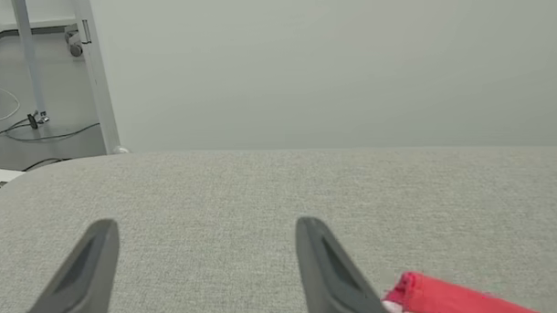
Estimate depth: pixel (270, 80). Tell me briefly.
Close to 0.678 m.
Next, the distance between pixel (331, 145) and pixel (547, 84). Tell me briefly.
0.282 m or so.
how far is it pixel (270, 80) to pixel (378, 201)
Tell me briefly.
Estimated: 0.361 m.
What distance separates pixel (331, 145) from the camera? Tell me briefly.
Looks like 0.719 m.
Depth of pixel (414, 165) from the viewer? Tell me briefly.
0.419 m or so.
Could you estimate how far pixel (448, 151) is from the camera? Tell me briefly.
It's 0.453 m away.
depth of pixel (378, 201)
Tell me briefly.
0.360 m.
